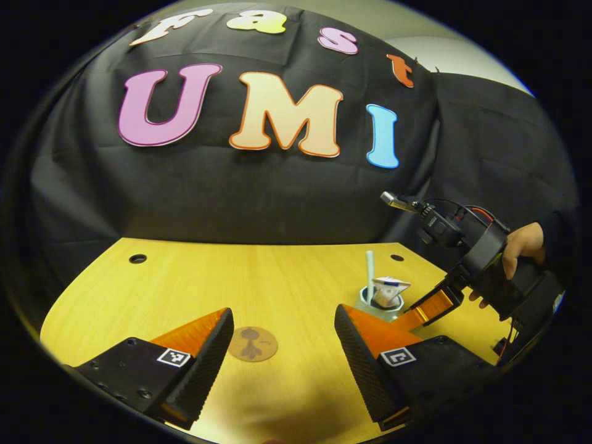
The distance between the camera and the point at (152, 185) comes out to 44.0 centimeters.
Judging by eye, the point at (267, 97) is 45.6 centimeters from the camera.
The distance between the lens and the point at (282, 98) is 47.2 centimeters.
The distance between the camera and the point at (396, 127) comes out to 62.3 centimeters.
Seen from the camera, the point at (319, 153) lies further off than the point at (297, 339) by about 31.0 centimeters.
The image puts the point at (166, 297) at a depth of 29.8 centimeters.
